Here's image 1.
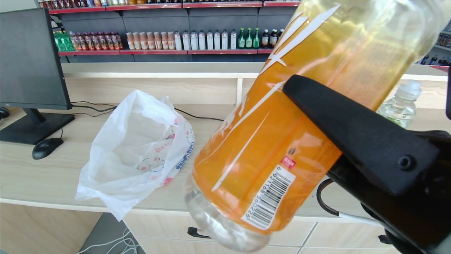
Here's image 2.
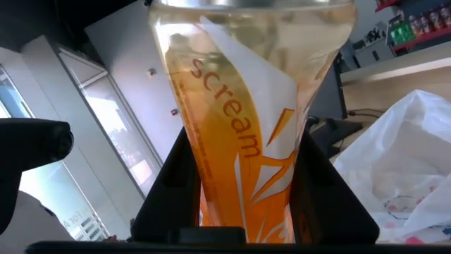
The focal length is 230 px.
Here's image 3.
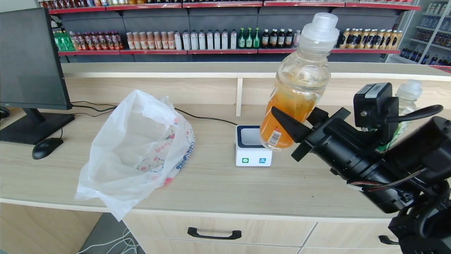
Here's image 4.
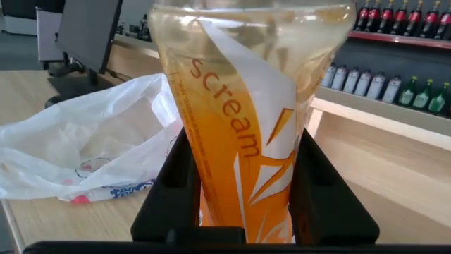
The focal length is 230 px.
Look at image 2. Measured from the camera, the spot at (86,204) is 99.8 in away.
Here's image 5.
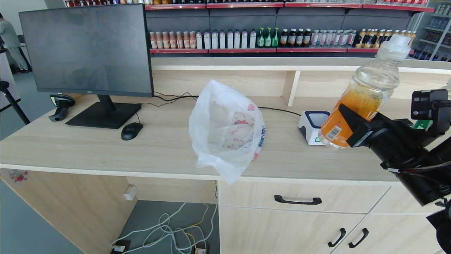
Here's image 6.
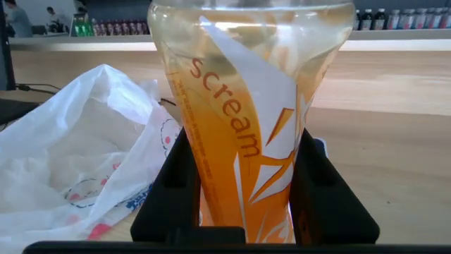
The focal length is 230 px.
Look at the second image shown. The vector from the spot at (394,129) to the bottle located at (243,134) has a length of 21.2 in.
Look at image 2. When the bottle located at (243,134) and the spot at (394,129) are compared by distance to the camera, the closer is the bottle located at (243,134).
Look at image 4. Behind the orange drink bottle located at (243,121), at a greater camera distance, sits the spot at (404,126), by 10.2 in.
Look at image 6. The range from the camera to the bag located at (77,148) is 15.5 in.
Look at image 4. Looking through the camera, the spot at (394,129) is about 13.1 in away.
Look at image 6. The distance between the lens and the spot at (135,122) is 16.5 in.
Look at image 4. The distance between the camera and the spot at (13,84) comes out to 30.7 in.
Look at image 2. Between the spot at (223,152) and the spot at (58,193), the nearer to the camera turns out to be the spot at (223,152).
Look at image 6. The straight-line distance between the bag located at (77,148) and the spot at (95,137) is 1.4 in.
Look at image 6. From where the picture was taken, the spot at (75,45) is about 22.3 in away.
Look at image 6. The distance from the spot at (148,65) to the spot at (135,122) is 10.6 in.
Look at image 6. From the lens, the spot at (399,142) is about 16.5 in away.
